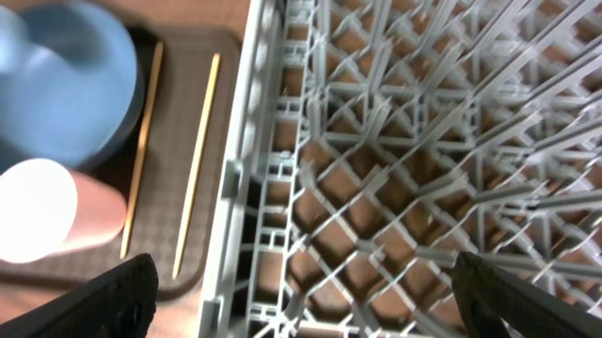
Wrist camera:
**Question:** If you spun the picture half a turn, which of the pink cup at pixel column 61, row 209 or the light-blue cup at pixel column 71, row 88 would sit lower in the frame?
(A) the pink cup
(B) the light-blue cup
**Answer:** B

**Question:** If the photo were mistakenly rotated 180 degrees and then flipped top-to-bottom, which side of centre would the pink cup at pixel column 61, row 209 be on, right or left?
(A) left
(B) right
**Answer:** B

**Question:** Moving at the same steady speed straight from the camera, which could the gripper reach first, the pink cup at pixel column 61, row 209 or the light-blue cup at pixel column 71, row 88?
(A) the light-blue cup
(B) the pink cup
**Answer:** B

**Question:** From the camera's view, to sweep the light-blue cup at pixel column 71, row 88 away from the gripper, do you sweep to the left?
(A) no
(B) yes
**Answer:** B

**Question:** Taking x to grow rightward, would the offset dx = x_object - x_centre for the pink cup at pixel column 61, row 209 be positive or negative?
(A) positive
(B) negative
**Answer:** B

